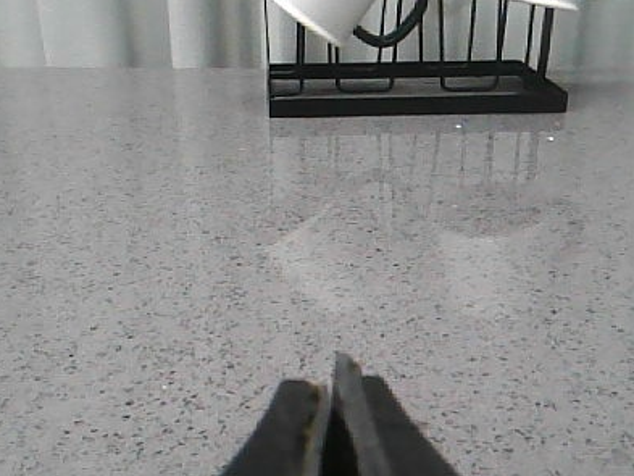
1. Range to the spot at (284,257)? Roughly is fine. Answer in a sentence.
The picture puts the spot at (284,257) at a depth of 0.36 m.
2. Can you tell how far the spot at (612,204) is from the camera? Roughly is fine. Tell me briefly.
The camera depth at the spot at (612,204) is 0.42 m.
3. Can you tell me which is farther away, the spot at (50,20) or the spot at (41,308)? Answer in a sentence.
In this photo, of the spot at (50,20) and the spot at (41,308), the more distant one is the spot at (50,20).
